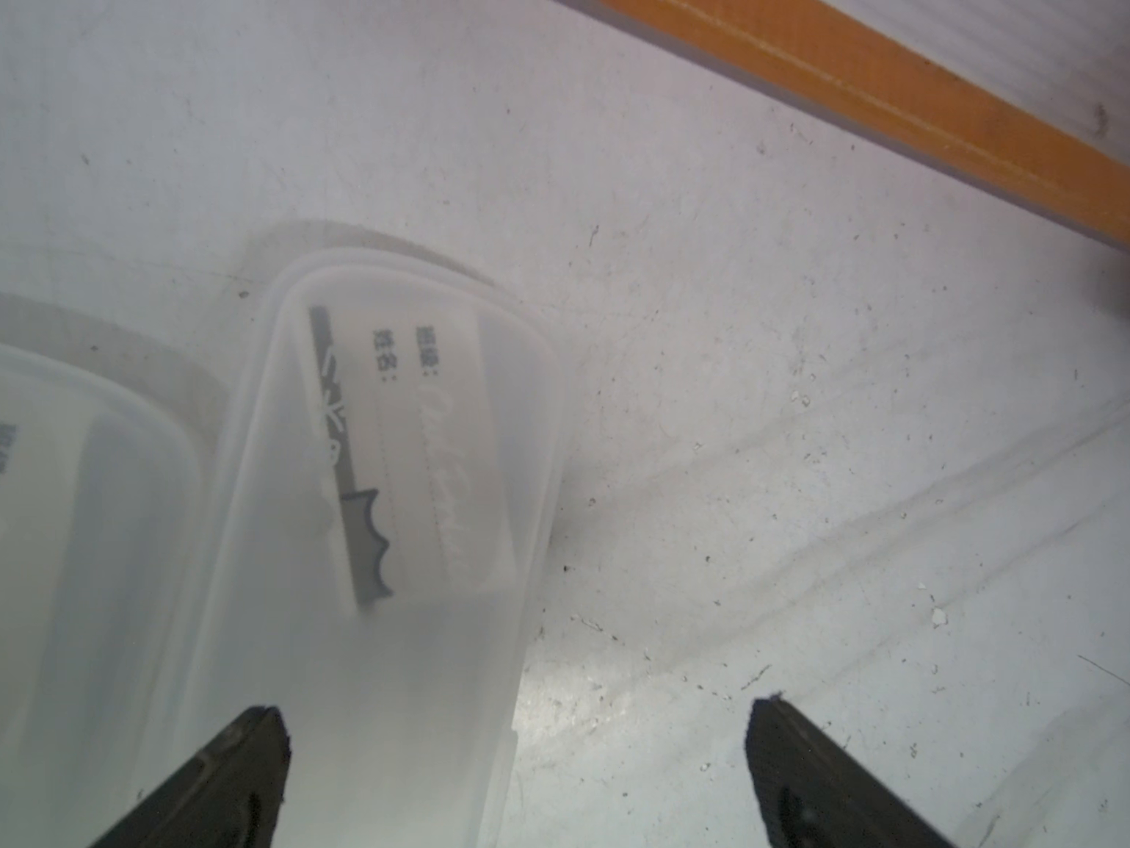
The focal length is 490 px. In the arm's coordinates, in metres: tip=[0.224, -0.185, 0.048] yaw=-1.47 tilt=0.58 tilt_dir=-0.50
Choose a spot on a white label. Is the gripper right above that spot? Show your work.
White label: pixel (406, 450)
Spot straight below the gripper: (450, 652)
Gap right in the picture ≈ -0.011 m
Gap up in the picture ≈ 0.048 m
Picture right, in the arm's axes = (cos(yaw), sin(yaw)) = (cos(-1.47), sin(-1.47)) = (0.101, -0.995)
Picture up, in the arm's axes = (-sin(yaw), cos(yaw)) = (0.995, 0.101)
Move = gap right × picture right + gap up × picture up = -0.011 × (0.101, -0.995) + 0.048 × (0.995, 0.101) = (0.047, 0.016) m
Goal = tip + move = (0.224, -0.185) + (0.047, 0.016) = (0.271, -0.169) m
Length of the move = √(0.047² + 0.016²) = 0.050 m
Lined up (within 0.02 m)? 0.050 ≥ 0.02, so no
